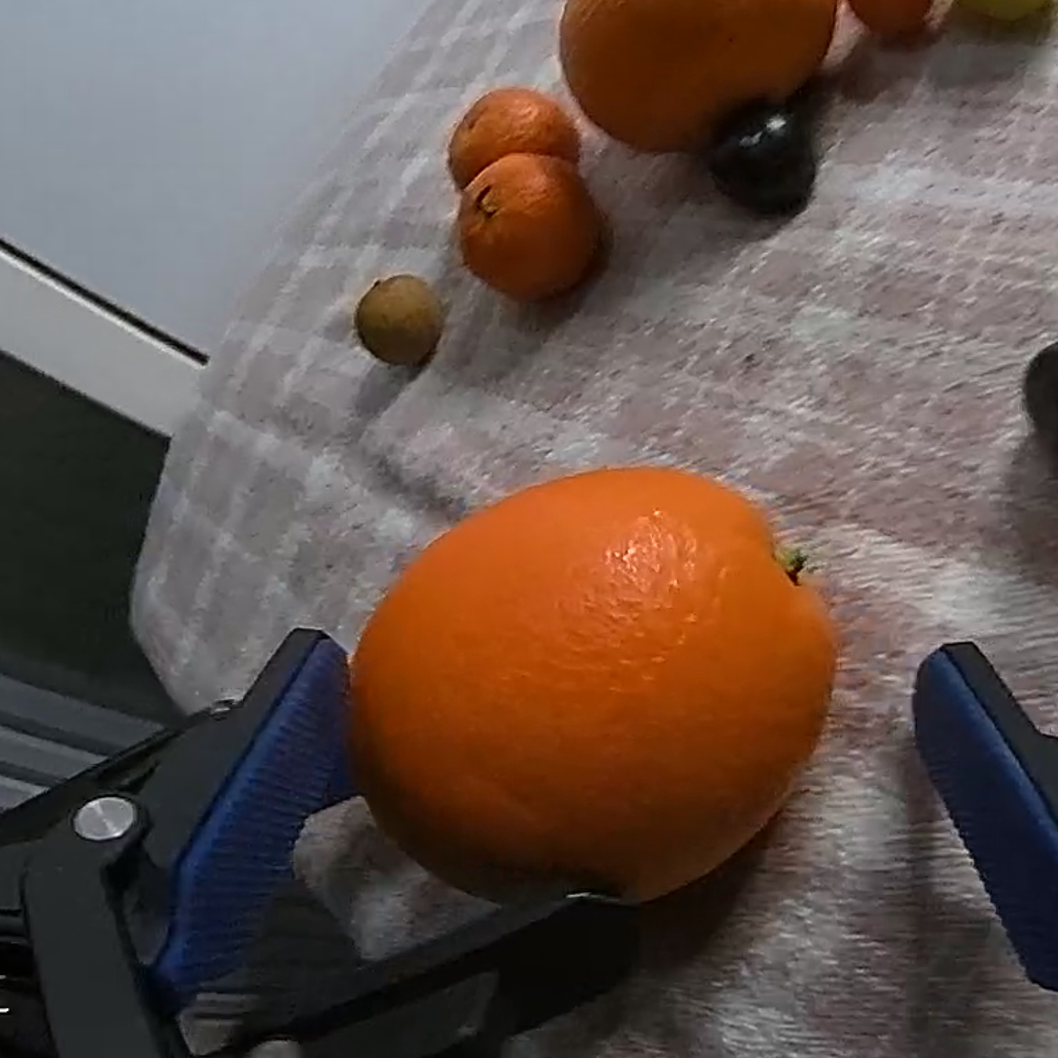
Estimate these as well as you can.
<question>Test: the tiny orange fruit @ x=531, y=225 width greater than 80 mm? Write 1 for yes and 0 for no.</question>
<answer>0</answer>
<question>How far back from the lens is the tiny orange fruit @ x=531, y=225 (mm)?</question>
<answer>~208 mm</answer>
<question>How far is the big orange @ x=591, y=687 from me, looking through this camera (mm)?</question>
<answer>~104 mm</answer>
